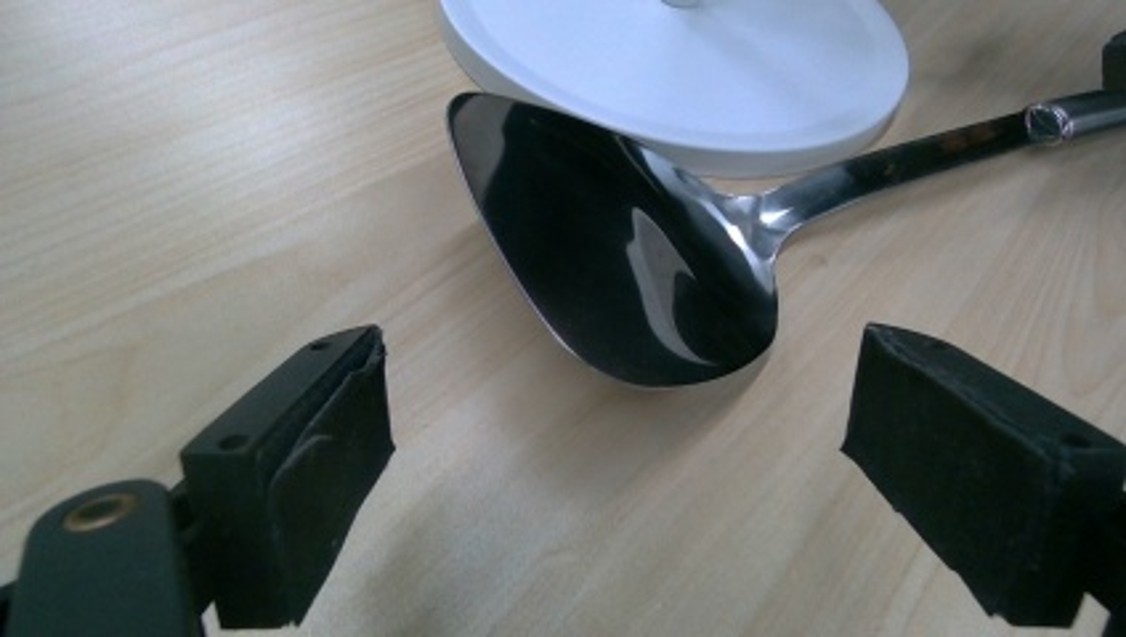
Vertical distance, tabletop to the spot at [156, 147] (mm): 0
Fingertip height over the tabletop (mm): 39
